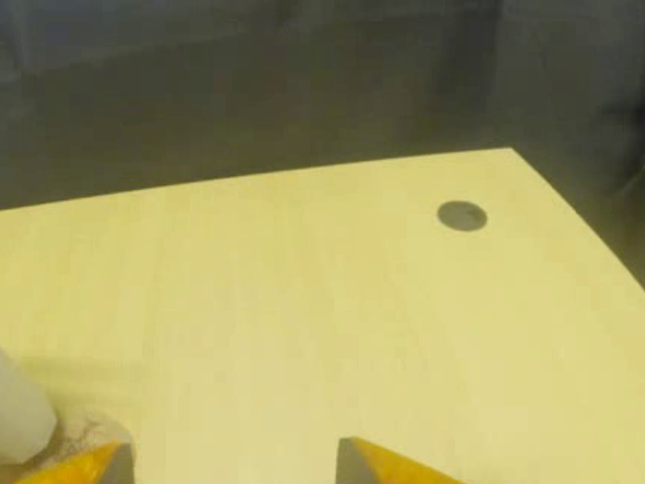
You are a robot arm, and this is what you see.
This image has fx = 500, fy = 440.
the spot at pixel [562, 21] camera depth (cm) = 51.0
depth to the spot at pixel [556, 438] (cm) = 27.6
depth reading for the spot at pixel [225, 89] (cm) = 54.8
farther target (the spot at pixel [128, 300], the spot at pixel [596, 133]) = spot at pixel [596, 133]
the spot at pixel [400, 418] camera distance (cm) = 30.3
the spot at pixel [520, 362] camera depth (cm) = 33.4
